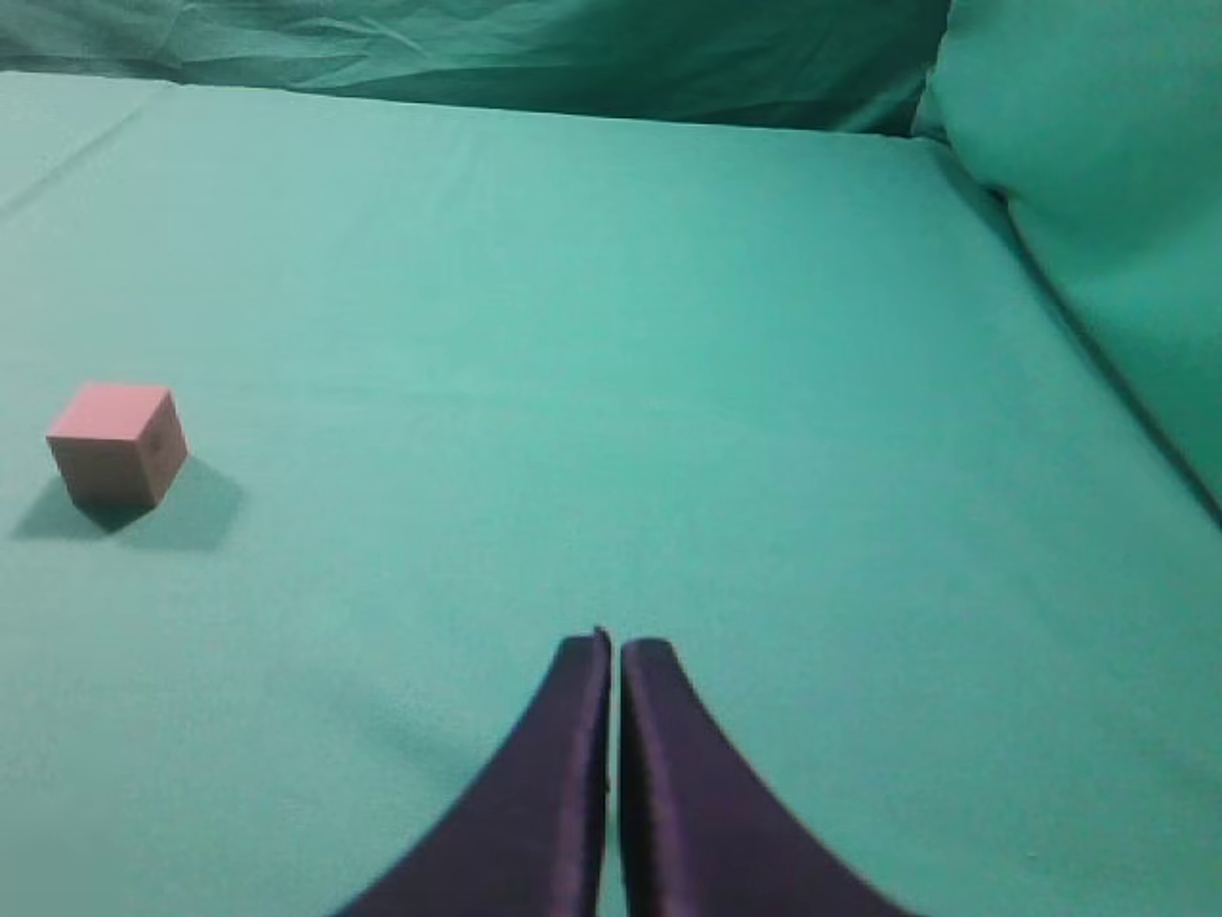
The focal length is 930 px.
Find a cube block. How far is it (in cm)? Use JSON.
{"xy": [117, 444], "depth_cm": 31.4}
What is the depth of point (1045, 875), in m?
0.24
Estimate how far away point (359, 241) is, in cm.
50.5
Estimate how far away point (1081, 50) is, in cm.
46.4
